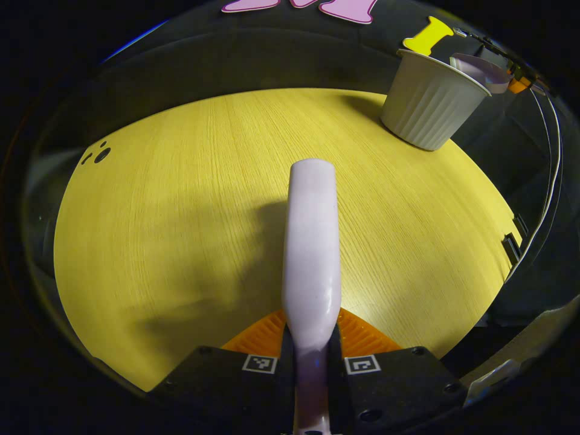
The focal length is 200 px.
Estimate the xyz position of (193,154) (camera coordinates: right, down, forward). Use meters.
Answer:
(-0.148, -0.108, 0.252)

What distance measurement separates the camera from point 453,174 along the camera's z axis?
0.970 feet

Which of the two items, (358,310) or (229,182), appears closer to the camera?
(358,310)

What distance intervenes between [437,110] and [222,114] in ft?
1.32

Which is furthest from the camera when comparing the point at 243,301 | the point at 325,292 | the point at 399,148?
the point at 399,148

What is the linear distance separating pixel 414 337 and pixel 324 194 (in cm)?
21.1

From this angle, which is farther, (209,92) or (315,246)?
(209,92)

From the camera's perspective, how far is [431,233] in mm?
216

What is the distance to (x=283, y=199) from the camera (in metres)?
0.22

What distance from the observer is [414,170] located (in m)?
0.28

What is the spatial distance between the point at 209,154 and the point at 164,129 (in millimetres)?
168

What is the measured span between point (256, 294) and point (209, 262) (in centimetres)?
5.9

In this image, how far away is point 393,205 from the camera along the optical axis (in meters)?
0.23

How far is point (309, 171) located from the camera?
0.446 feet

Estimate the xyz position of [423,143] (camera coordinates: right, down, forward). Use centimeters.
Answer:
(26.9, -17.8, 30.1)

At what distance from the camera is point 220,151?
0.26m

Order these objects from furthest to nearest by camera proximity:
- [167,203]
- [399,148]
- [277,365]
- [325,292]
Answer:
[399,148], [167,203], [325,292], [277,365]

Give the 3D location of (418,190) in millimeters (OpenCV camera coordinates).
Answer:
(201, -52, 254)

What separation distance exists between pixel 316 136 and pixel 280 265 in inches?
9.37

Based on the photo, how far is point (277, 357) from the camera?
0.223ft

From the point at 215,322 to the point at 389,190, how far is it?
28.4 centimetres

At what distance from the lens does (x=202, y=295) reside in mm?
163

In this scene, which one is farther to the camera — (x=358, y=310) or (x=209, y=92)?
(x=209, y=92)
